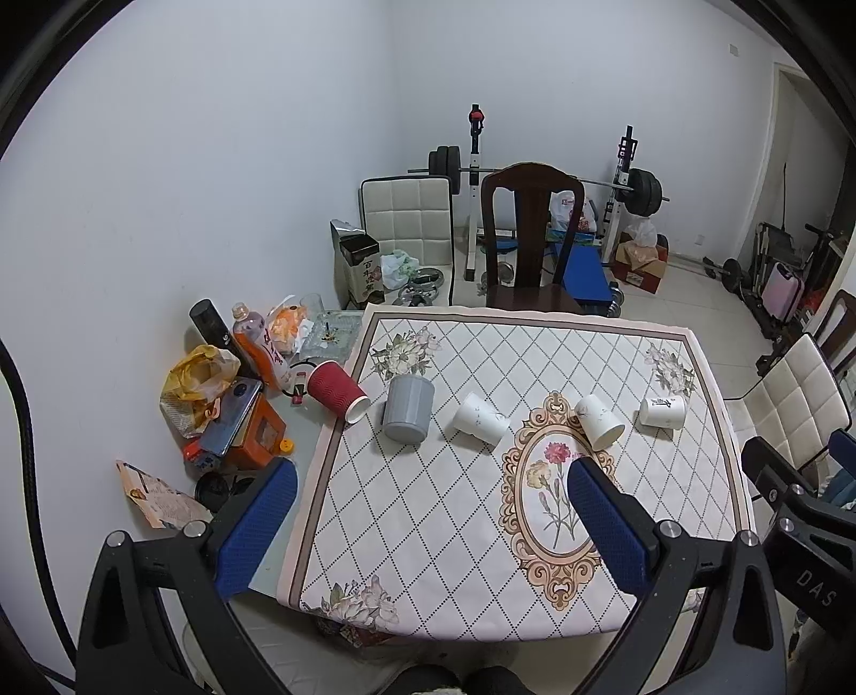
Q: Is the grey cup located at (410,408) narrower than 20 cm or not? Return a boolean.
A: true
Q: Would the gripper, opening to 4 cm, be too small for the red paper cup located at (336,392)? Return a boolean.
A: true
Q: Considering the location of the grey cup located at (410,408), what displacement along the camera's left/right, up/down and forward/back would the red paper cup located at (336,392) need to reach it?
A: right: 13.9 cm; down: 2.2 cm; back: 4.1 cm
